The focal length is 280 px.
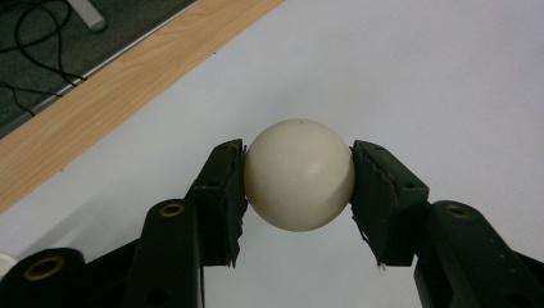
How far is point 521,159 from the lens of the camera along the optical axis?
0.851ft

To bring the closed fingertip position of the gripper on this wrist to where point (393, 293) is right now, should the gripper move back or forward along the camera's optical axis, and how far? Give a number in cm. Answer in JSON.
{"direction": "forward", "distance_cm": 11.2}

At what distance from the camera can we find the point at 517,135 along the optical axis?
0.27m

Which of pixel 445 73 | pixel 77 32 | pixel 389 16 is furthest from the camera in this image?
pixel 77 32

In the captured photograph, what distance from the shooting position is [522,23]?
12.25 inches

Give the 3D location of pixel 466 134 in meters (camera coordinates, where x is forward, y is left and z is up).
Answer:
(0.270, -0.190, 0.020)

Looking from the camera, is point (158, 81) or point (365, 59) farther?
point (158, 81)

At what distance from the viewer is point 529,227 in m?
0.24

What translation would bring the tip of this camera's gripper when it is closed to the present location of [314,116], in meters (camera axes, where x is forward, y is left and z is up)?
(0.169, -0.034, 0.046)

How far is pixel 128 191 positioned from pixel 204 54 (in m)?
0.18

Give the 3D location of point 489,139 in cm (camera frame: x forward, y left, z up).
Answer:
(26.7, -21.0, 1.5)

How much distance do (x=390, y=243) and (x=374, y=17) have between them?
320mm

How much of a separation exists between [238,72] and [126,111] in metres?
0.14

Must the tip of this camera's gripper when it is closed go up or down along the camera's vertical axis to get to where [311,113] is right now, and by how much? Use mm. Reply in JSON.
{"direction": "up", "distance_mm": 49}

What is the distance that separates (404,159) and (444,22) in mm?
180

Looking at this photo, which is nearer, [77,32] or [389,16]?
[389,16]

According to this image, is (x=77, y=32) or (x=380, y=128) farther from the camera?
(x=77, y=32)

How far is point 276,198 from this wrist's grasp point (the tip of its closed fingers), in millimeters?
26

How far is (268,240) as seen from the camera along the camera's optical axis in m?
0.24

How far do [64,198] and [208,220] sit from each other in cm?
26.2

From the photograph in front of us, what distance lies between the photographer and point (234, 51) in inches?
12.34

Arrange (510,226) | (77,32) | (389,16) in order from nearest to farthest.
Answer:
(510,226) < (389,16) < (77,32)

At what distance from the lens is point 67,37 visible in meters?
1.15

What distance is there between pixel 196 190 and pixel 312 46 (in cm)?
27.9

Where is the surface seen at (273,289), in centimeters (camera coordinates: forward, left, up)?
(23.0, -0.2, -11.2)

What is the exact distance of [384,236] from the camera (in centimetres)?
7.6

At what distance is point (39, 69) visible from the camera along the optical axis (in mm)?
1107
